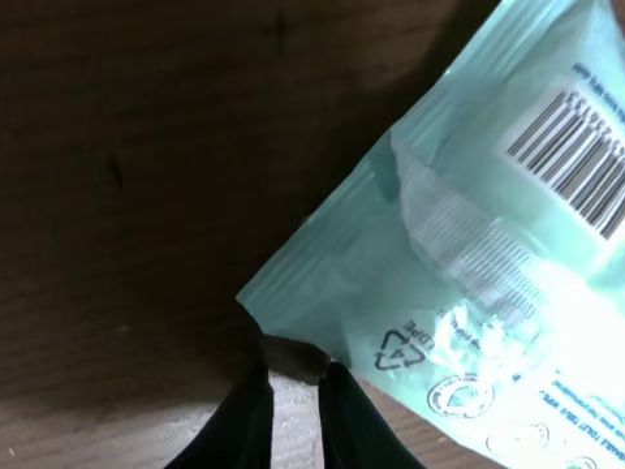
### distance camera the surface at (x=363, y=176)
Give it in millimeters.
72

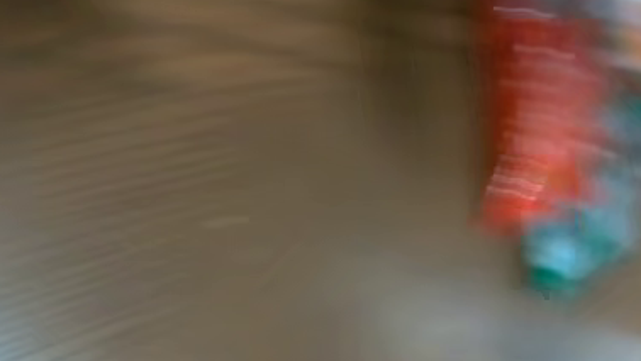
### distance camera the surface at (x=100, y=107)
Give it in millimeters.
174

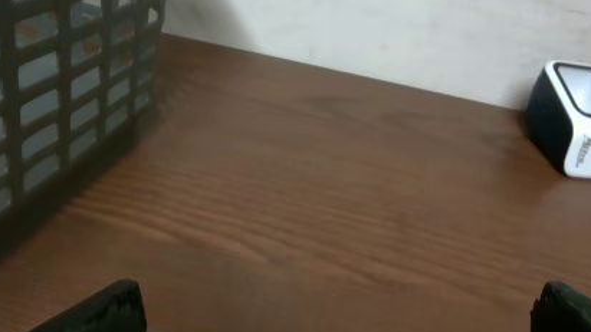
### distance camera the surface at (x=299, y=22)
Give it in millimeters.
586

